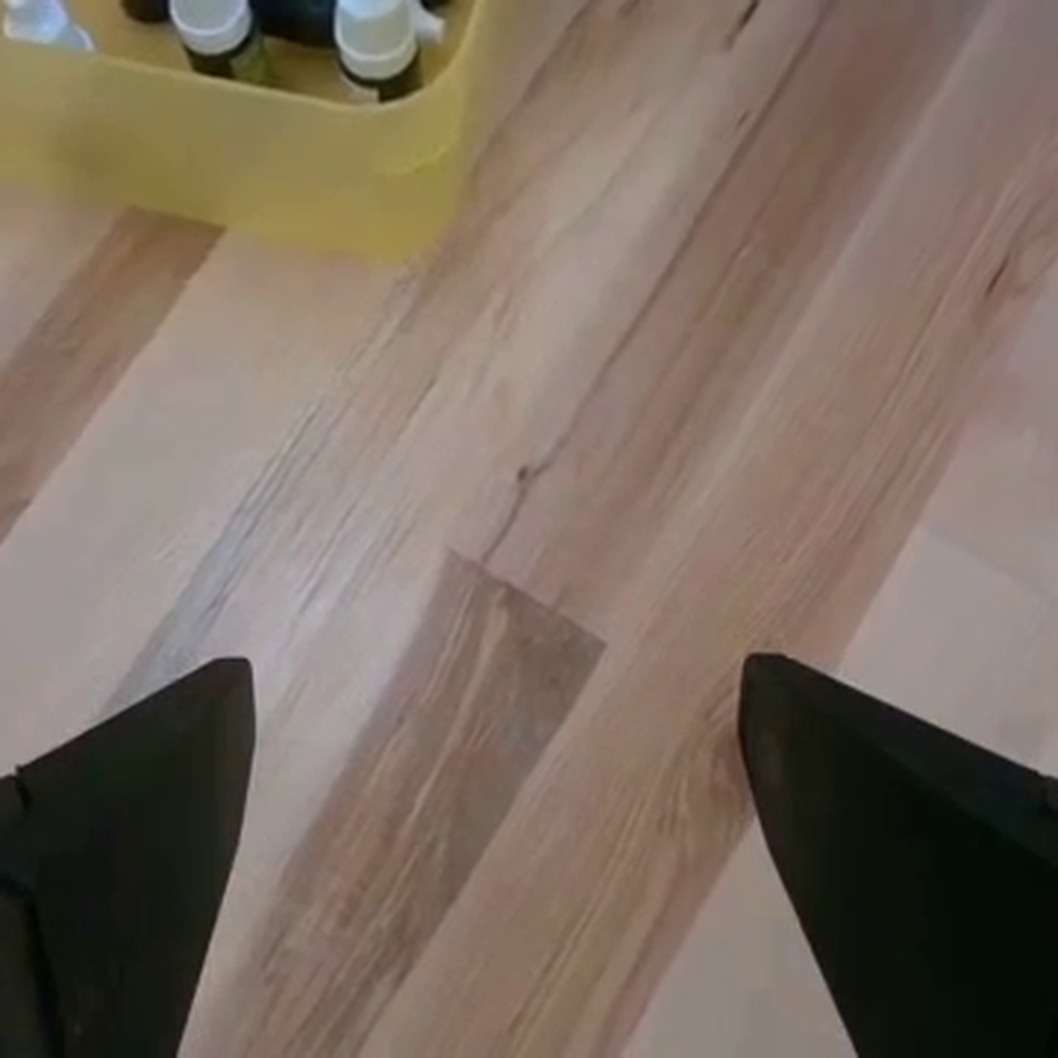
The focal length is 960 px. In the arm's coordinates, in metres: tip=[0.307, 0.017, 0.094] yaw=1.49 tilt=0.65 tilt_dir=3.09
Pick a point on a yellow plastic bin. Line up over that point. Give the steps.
Yellow plastic bin: pixel (298, 166)
Spot straight below the gripper: (480, 763)
Offset right in the picture: about -0.036 m
Offset up in the picture: about 0.117 m
Picture right, in the arm's axes = (cos(yaw), sin(yaw)) = (cos(1.49), sin(1.49)) = (0.081, 0.997)
Picture up, in the arm's axes = (-sin(yaw), cos(yaw)) = (-0.997, 0.081)
Move = offset right * picture right + offset up * picture up = -0.036 * (0.081, 0.997) + 0.117 * (-0.997, 0.081) = (-0.120, -0.026) m
Target = tip + move = (0.307, 0.017) + (-0.120, -0.026) = (0.187, -0.009) m
Distance to move = sqrt((-0.120)^2 + (-0.026)^2) = 0.123 m
Lined up before the move (within 0.02 m)? 0.123 >= 0.02, so no
